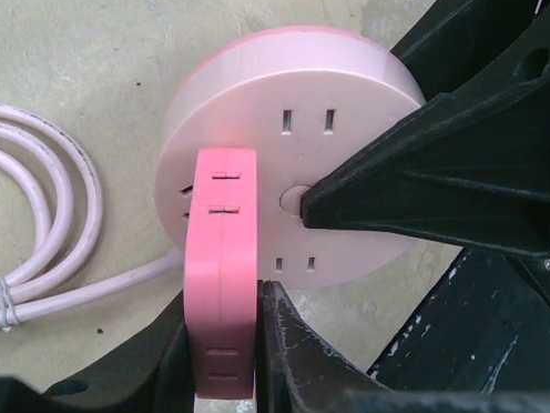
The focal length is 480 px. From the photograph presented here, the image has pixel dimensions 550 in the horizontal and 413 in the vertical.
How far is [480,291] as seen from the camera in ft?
1.04

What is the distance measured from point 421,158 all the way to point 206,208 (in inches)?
2.61

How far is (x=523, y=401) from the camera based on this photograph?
0.119 feet

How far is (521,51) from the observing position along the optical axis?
0.12 meters

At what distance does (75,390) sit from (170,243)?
17.0 cm

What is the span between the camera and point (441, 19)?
6.14 inches

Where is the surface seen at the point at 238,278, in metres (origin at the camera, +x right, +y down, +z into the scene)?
(-0.008, 0.016, 0.104)

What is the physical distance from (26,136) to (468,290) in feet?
0.90

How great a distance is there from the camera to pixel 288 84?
0.13 meters

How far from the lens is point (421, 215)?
157mm

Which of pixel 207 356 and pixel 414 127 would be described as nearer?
pixel 207 356

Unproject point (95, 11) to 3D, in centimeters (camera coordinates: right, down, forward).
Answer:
(-9.6, -10.5, 25.3)

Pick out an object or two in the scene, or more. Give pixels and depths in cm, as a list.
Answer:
- plug (222,273): 10.4 cm

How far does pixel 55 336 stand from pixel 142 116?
0.12m

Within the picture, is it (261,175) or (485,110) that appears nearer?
(485,110)

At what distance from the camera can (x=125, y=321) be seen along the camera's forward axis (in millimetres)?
220

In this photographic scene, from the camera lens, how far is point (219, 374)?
11.9 centimetres

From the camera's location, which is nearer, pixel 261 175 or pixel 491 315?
pixel 261 175
